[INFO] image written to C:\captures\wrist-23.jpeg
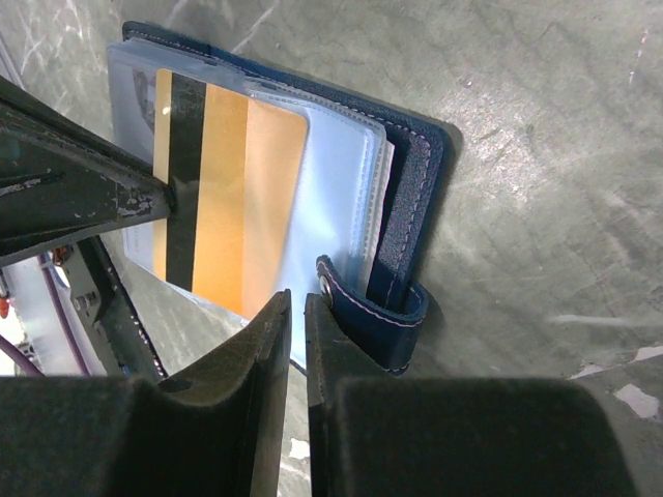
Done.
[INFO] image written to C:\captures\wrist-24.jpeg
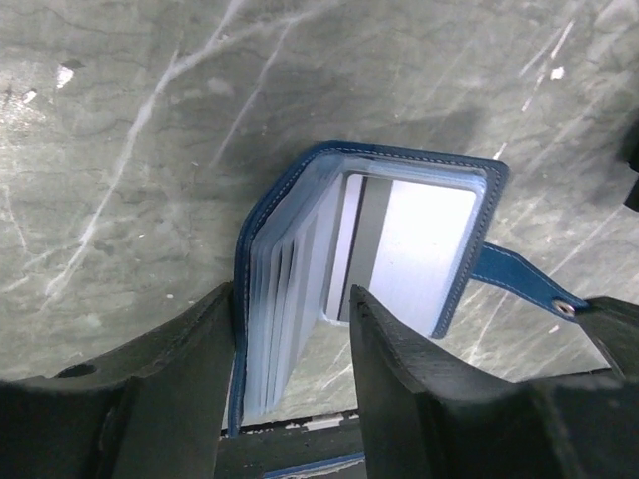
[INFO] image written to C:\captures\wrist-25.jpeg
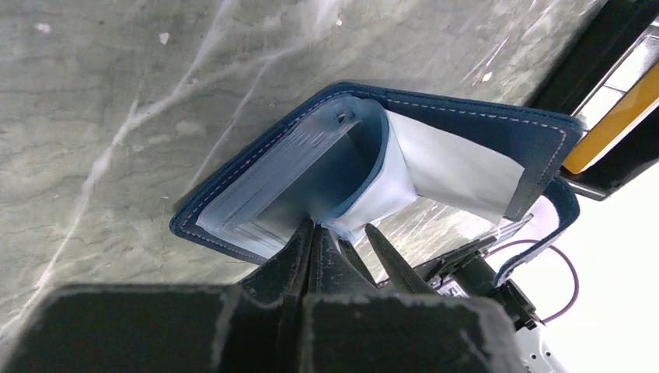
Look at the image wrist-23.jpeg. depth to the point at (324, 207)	0.132 metres.
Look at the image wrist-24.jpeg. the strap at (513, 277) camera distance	0.205 metres.
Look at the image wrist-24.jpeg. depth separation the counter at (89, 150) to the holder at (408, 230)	0.042 metres.
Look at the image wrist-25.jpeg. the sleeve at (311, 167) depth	0.133 metres.
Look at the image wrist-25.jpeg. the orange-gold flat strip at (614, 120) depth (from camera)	0.207 metres.
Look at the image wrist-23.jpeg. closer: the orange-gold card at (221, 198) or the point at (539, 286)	The point at (539, 286).
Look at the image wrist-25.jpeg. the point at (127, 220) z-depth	0.117 metres.
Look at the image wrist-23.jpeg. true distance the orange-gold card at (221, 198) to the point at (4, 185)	0.069 metres.
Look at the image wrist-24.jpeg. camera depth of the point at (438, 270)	0.201 metres.
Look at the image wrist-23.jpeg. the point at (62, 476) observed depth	0.028 metres.
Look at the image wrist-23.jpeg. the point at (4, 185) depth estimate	0.140 metres.
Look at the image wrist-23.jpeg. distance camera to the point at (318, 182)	0.130 metres.
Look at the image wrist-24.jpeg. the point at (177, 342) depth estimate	0.096 metres.
